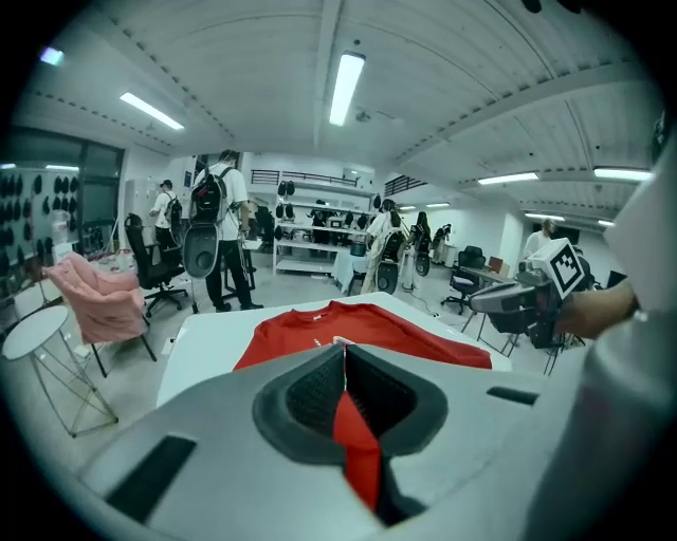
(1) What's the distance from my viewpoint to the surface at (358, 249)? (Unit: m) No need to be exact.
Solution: I'd estimate 2.52 meters.
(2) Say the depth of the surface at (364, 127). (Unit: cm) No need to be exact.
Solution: It's about 227 centimeters away.
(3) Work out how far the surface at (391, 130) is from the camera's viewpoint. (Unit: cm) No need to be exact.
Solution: The surface at (391, 130) sits about 222 centimeters away.
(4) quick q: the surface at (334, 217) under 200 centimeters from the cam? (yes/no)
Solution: no
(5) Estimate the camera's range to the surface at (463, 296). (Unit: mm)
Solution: I'd estimate 2411 millimeters.
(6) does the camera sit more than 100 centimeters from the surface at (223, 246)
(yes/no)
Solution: yes
